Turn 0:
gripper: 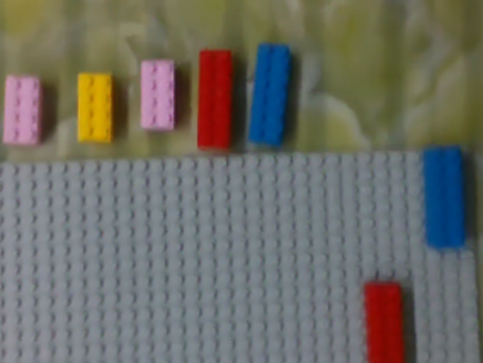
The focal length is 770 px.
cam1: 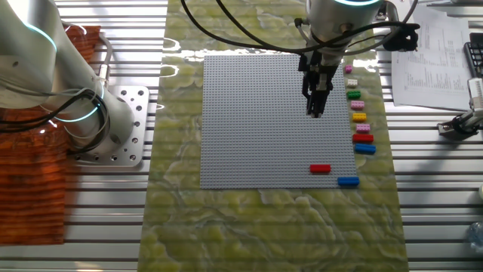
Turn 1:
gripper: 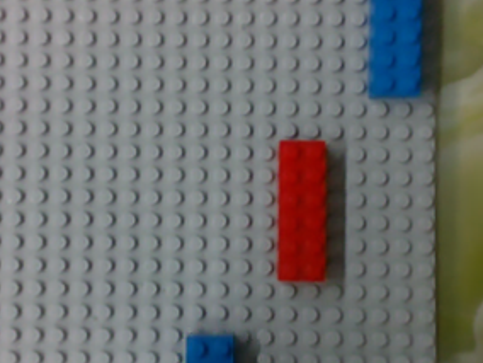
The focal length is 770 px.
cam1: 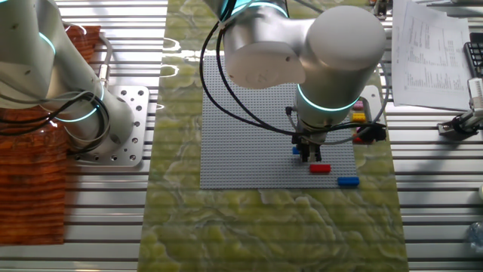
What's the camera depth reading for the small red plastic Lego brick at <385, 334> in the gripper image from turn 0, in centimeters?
36.8 cm.

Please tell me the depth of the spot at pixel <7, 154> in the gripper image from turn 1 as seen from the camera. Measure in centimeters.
26.7 cm.

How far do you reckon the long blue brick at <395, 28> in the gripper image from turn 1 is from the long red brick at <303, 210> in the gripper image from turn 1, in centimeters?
6.9 cm.

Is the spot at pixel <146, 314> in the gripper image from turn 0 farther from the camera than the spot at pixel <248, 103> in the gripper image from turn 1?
Yep.

